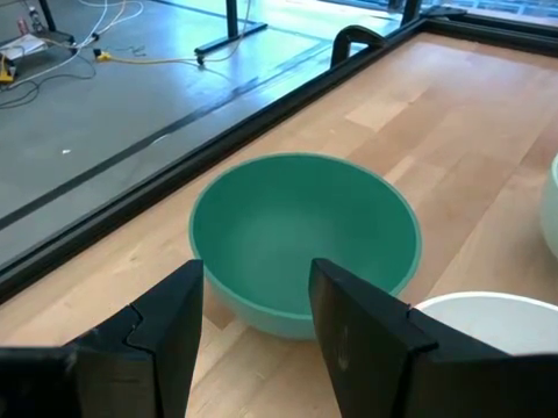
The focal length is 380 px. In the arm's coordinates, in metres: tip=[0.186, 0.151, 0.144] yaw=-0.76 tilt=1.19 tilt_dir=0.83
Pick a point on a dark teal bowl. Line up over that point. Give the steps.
Dark teal bowl: pixel (306, 237)
Going straight down, the gripper lands: below the image
Gap right in the image ≈ 0.052 m
Gap up in the image ≈ 0.154 m
Image right, in the arm's axes = (cos(yaw), sin(yaw)) = (cos(-0.76), sin(-0.76)) = (0.725, -0.689)
Image up, in the arm's axes = (-sin(yaw), cos(yaw)) = (0.689, 0.725)
Move = gap right * image right + gap up * image up = 0.052 * (0.725, -0.689) + 0.154 * (0.689, 0.725) = (0.144, 0.076) m
Goal = tip + move = (0.186, 0.151) + (0.144, 0.076) = (0.330, 0.227) m
Length of the move = sqrt(0.144^2 + 0.076^2) = 0.163 m
Lined up already (within 0.02 m)? 0.163 >= 0.02, so no
